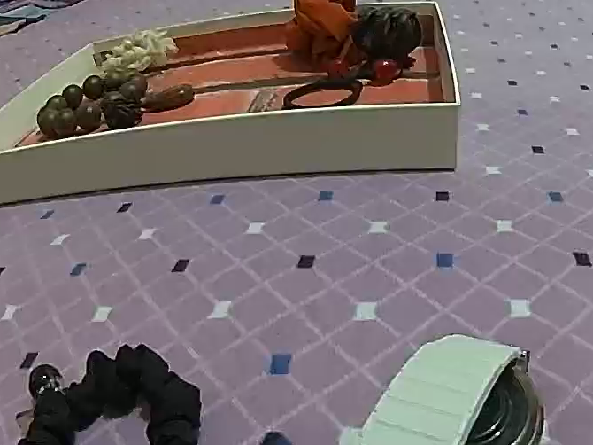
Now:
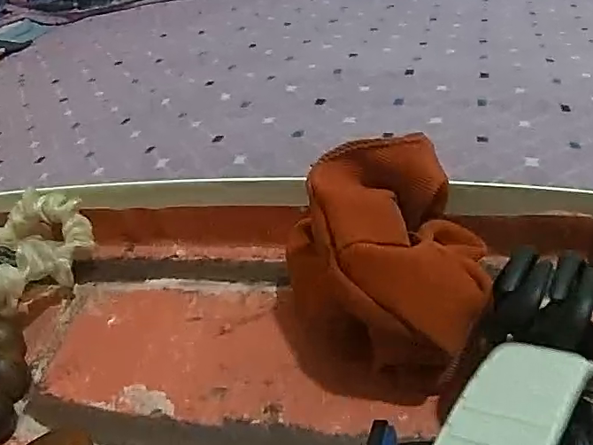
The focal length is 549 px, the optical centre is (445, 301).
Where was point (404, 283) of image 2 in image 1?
[331, 10]
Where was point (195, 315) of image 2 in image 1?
[235, 64]
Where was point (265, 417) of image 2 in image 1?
[272, 77]
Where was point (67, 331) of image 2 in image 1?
[164, 79]
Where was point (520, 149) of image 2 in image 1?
hidden
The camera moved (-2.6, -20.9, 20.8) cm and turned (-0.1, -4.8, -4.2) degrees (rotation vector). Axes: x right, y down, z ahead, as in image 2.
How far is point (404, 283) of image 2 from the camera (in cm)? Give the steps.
Match in image 1: (331, 10)
Lens distortion: too large to triangulate
Depth ≈ 14.5 cm
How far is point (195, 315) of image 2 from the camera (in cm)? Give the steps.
Match in image 1: (235, 64)
Lens distortion: too large to triangulate
Depth ≈ 19.7 cm
